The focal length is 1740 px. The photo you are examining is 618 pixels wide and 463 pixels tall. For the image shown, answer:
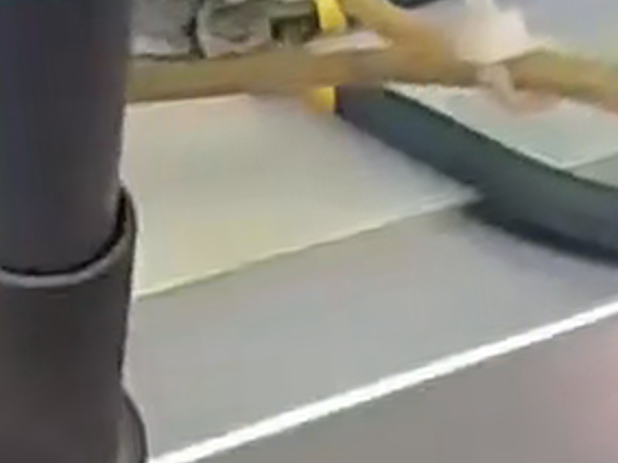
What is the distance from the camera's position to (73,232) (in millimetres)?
140

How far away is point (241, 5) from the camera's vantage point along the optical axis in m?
0.358

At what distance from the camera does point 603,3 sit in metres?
0.398

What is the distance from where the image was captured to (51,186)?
13.6 cm

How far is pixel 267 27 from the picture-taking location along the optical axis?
14.04 inches
